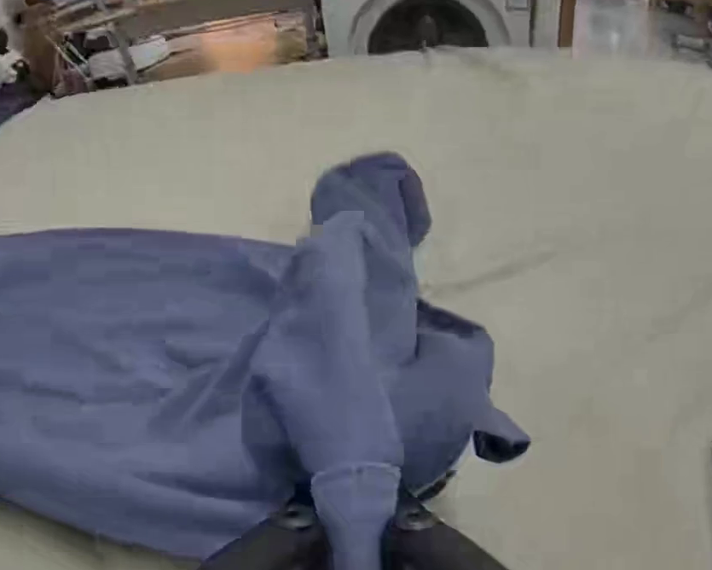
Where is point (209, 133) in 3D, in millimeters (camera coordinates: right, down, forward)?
(-213, -220, 662)

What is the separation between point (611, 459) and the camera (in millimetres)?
238

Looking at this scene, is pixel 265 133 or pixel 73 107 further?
pixel 73 107

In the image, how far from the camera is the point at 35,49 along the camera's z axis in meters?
3.604

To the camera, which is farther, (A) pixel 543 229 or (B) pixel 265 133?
(B) pixel 265 133

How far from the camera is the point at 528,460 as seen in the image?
247 mm

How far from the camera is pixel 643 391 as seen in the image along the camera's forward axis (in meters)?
0.268

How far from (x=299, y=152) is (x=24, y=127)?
80.0 centimetres

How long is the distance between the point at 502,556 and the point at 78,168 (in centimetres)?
71.5

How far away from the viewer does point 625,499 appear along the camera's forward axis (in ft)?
0.719

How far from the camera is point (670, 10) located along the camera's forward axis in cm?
453.3

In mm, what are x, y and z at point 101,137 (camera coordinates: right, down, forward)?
(-433, -250, 731)

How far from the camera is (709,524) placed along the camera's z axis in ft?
0.646

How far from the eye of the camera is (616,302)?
1.071ft

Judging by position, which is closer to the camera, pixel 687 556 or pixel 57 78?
pixel 687 556

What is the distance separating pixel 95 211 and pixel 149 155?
14.6cm

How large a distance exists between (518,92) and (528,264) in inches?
16.46

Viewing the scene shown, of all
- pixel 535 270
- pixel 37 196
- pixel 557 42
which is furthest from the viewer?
pixel 557 42

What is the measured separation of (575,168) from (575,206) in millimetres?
82

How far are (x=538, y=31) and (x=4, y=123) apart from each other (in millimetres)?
1477

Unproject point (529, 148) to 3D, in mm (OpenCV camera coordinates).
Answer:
(201, -157, 522)

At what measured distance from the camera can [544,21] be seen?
3.948 ft

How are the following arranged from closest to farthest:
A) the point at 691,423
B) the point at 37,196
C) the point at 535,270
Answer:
the point at 691,423 < the point at 535,270 < the point at 37,196
